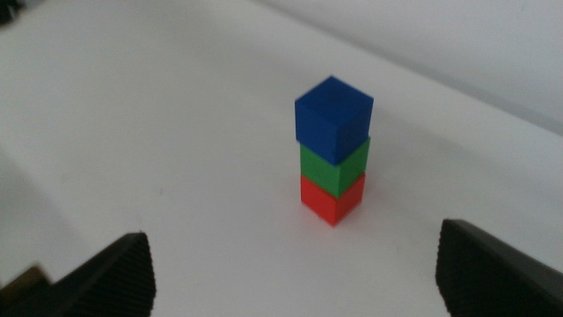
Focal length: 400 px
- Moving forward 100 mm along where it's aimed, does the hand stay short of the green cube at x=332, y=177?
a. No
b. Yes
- b.
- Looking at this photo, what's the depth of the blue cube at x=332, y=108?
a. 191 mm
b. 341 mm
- b.
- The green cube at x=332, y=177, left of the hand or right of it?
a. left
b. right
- b.
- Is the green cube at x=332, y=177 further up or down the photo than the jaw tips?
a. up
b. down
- a.
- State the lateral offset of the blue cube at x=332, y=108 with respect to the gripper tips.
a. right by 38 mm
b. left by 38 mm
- a.
